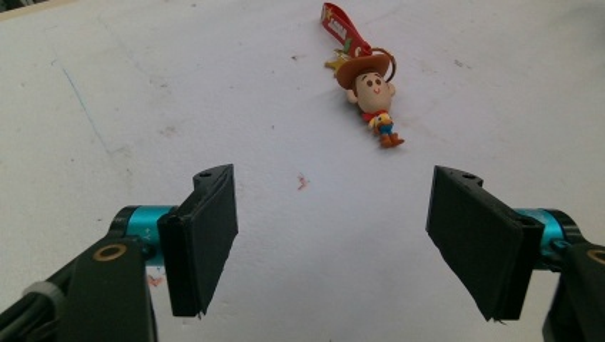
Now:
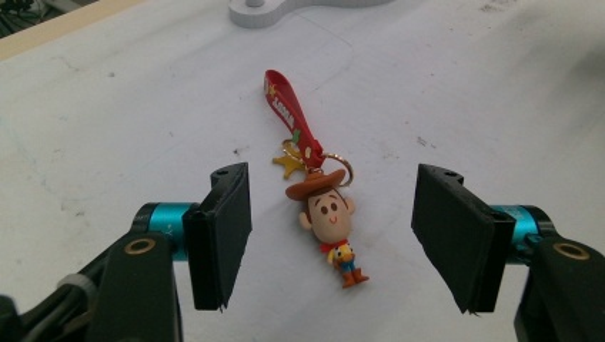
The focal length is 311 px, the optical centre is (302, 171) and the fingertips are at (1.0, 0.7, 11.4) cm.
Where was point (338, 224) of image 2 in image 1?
[381, 95]
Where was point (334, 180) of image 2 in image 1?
[380, 63]
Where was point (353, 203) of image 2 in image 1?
[394, 88]
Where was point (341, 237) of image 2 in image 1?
[383, 107]
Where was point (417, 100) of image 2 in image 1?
[456, 37]
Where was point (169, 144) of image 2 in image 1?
[237, 49]
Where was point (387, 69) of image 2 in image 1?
[430, 14]
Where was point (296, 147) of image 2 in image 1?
[346, 54]
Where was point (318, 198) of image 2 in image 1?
[365, 75]
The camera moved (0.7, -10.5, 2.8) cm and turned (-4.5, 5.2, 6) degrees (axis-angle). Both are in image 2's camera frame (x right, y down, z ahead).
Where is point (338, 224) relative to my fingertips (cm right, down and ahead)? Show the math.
Same point in image 1: (381, 95)
Lens distortion: small
Without the rotation = (381, 95) rotated by (4.5, -5.2, -6) degrees = (343, 64)
Parallax in y = 64 - 224 = -160 px
Pixels from centre = 64 - 171 = -107 px
Depth = (focal length * move down - pixels from centre * move ahead) / parallax = (311 * (-10.5) - (-107) * 2.8) / (-160) = (-3265.5 - (-299.6)) / (-160) = -2965.9 / (-160) = 18.5 cm
Right of the camera = (x - centre x) * depth / focal length = (338 - 302) * 18.5 / 311 = 2.1 cm
Down from the camera = (y - centre y) * depth / focal length = (224 - 171) * 18.5 / 311 = 3.2 cm
From the fingertips = (right, down, depth) - fingertips = (2.1, 3.2, 18.5) - (1.0, 0.7, 11.4) = (1.1, 2.5, 7.1) cm
If I closed now, would that point be between the fingertips? no
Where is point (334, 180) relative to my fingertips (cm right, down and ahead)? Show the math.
Same point in image 1: (380, 63)
Lens distortion: small
Without the rotation = (380, 63) rotated by (4.5, -5.2, -6) degrees = (340, 31)
Parallax in y = 31 - 180 = -149 px
Pixels from centre = 31 - 171 = -140 px
Depth = (focal length * move down - pixels from centre * move ahead) / parallax = (311 * (-10.5) - (-140) * 2.8) / (-149) = (-3265.5 - (-392)) / (-149) = -2873.5 / (-149) = 19.3 cm
Right of the camera = (x - centre x) * depth / focal length = (334 - 302) * 19.3 / 311 = 2.0 cm
Down from the camera = (y - centre y) * depth / focal length = (180 - 171) * 19.3 / 311 = 0.6 cm
From the fingertips = (right, down, depth) - fingertips = (2.0, 0.6, 19.3) - (1.0, 0.7, 11.4) = (1.0, -0.1, 7.9) cm
If I closed now, would that point be between the fingertips? no
